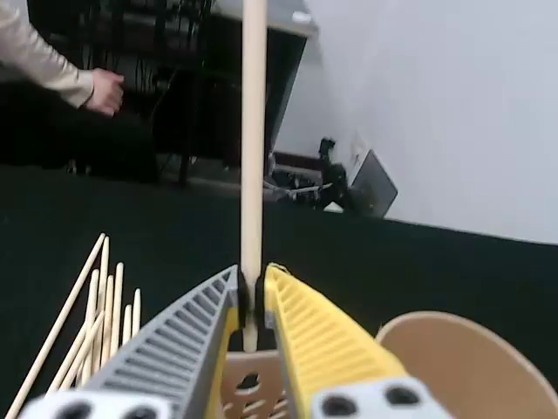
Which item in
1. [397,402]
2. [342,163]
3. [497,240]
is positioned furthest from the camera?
[342,163]

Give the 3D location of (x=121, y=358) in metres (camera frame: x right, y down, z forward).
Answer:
(-0.034, 0.032, 0.085)

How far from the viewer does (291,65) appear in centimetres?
165.7

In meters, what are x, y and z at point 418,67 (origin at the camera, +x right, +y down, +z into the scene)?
(0.450, -0.453, 1.265)

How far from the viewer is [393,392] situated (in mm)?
76

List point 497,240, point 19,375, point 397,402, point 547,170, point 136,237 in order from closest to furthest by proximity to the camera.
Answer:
point 397,402, point 19,375, point 136,237, point 497,240, point 547,170

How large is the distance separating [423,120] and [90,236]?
3.526 feet

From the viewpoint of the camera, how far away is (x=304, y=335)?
0.096m

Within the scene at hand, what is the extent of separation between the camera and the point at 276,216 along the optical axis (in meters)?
0.503

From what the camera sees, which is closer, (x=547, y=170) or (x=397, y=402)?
(x=397, y=402)

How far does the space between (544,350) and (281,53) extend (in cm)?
145.9

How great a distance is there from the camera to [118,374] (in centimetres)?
8.1

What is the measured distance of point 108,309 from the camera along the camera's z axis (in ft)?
1.095

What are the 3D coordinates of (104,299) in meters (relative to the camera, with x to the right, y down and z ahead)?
(-0.149, 0.077, 0.339)

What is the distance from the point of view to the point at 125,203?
1.468 ft

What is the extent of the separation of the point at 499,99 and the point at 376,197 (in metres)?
0.580

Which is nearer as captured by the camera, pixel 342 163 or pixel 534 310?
pixel 534 310

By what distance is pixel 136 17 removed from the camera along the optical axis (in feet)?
3.926

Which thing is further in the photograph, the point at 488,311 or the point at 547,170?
the point at 547,170

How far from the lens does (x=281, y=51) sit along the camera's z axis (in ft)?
5.296

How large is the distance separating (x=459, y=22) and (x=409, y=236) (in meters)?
0.861
